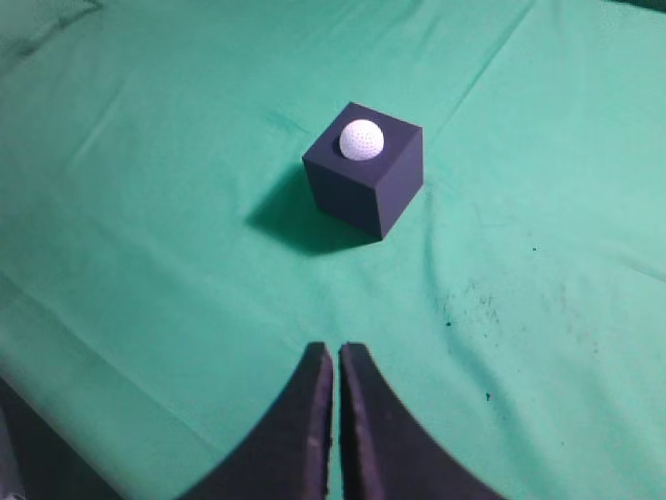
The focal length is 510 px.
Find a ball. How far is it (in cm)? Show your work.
Location: (363, 141)
Opposite edges: (339, 140), (383, 140)
Size in the image = 383 − 339 = 44 px
True size ≈ 3.9 cm
Distance from the camera = focal length × true size / size in the image = 510 × 3.9 / 44 = 45.2 cm
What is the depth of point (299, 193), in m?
0.56
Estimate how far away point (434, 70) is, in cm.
63.6
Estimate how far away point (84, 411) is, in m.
0.45
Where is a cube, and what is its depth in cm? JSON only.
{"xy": [366, 188], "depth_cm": 43.9}
